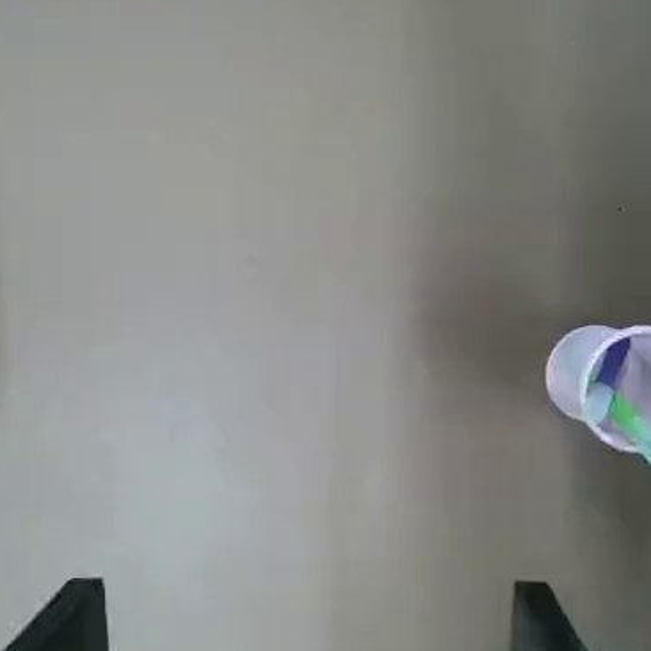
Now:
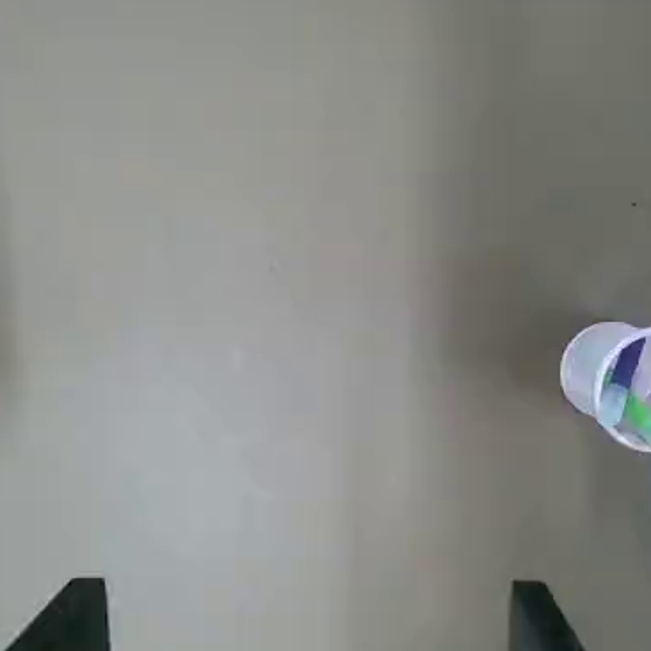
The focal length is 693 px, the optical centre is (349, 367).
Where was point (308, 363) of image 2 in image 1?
[293, 362]
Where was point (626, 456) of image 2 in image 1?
[612, 456]
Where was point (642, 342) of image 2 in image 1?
[627, 342]
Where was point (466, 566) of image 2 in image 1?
[450, 571]
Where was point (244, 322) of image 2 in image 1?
[230, 319]
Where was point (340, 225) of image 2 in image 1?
[328, 223]
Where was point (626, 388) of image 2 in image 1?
[612, 389]
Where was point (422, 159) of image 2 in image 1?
[410, 160]
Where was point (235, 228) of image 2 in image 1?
[223, 225]
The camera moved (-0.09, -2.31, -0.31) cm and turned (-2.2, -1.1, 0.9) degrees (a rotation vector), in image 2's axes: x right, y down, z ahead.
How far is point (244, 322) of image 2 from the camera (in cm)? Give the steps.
Same point in image 1: (230, 319)
Lens distortion: small
Corrected for the turn = (230, 319) rotated by (2.2, 1.1, -0.9) degrees = (242, 294)
Shift in y = 294 − 322 = -28 px
Pixels from centre = 294 − 367 = -73 px
Depth = (focal length × move down − pixels from centre × move ahead) / shift = (693 × (-2.31) − (-73) × (-0.31)) / (-28) = (-1600.83 − 22.63) / (-28) = -1623.46 / (-28) = 58.0 cm
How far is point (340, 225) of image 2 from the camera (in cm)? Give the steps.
Same point in image 1: (328, 223)
Lens distortion: small
Corrected for the turn = (328, 223) rotated by (2.2, 1.1, -0.9) degrees = (339, 195)
Shift in y = 195 − 225 = -30 px
Pixels from centre = 195 − 367 = -172 px
Depth = (focal length × move down − pixels from centre × move ahead) / shift = (693 × (-2.31) − (-172) × (-0.31)) / (-30) = (-1600.83 − 53.32) / (-30) = -1654.15 / (-30) = 55.1 cm
